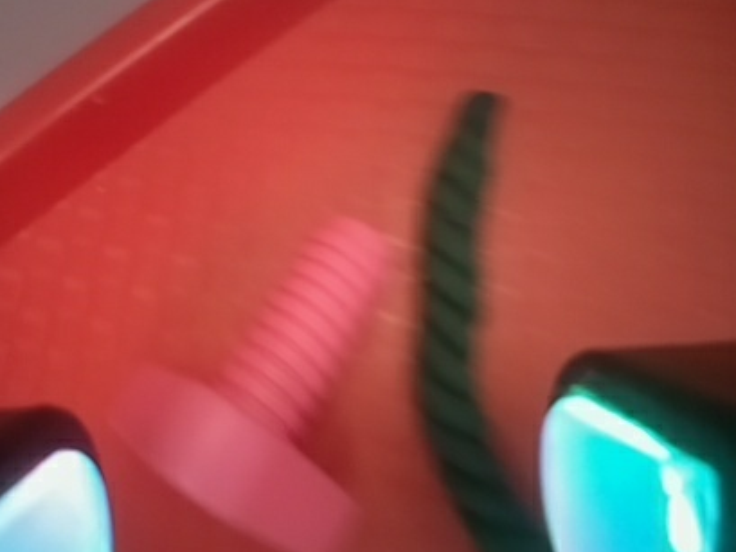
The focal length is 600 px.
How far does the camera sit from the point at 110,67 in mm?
125

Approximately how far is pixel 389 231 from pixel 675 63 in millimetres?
81

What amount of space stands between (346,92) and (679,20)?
84 millimetres

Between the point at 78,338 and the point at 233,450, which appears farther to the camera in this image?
the point at 78,338

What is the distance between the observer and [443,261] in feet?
0.419

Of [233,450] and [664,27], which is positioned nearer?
[233,450]

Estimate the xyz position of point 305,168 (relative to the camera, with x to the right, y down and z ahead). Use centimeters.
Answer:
(-1.4, -2.5, 13.5)

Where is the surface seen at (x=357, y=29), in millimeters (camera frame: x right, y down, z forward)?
(-2, -60, 140)

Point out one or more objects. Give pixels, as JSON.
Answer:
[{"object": "block", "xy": [263, 421]}]

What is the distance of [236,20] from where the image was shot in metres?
0.133

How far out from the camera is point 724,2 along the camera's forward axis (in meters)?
0.143

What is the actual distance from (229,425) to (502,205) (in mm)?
78

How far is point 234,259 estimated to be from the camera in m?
0.132

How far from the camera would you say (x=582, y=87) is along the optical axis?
0.139m

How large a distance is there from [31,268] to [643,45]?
0.154 metres

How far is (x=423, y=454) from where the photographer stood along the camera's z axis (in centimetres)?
12.6

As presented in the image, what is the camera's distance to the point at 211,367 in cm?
12.8
